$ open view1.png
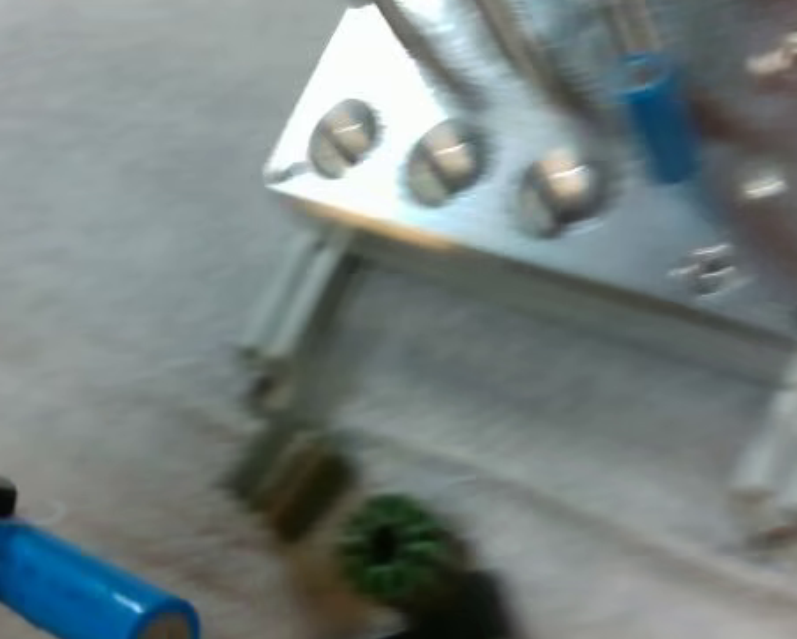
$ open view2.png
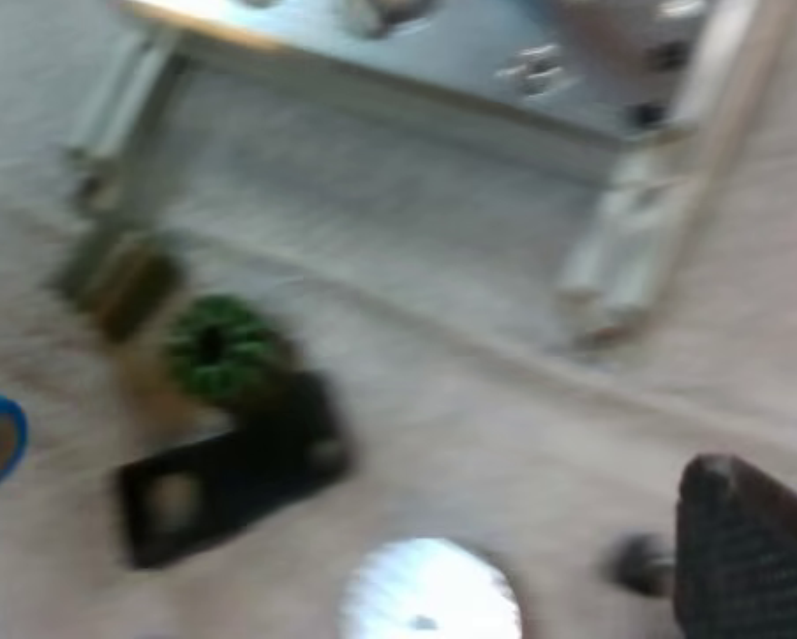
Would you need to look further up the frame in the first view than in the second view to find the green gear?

No.

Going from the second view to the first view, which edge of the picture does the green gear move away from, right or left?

Left.

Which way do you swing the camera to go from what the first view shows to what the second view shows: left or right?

Right.

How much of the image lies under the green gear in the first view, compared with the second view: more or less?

Less.

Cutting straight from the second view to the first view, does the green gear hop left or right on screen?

Right.

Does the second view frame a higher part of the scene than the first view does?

No.

